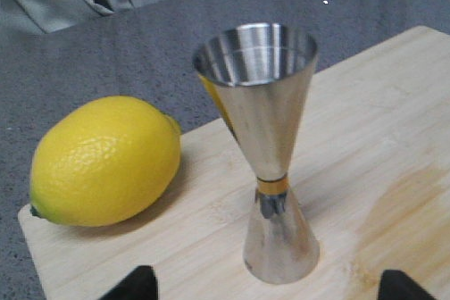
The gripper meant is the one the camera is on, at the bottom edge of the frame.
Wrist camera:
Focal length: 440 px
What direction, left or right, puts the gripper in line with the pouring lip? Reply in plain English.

Should be left.

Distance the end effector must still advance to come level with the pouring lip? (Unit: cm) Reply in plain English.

That'd be 8.1 cm.

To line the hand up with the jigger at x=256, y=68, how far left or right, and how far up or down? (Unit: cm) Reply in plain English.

0.4 cm to the left and 4.9 cm up in the gripper's frame.

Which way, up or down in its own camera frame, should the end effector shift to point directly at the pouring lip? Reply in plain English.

Up, in its own frame.

